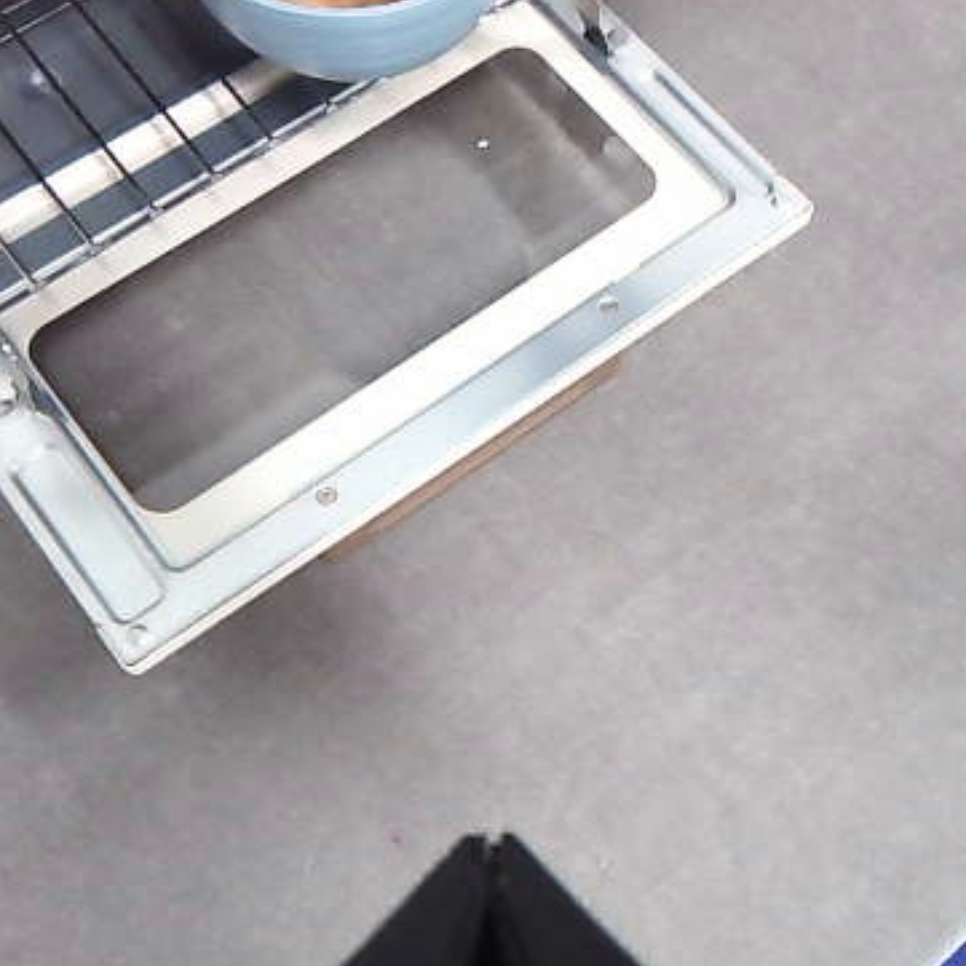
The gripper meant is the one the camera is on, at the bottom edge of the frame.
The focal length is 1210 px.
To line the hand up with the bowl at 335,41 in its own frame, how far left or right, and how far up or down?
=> 4.8 cm left / 10.9 cm up
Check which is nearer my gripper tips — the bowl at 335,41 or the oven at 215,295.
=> the bowl
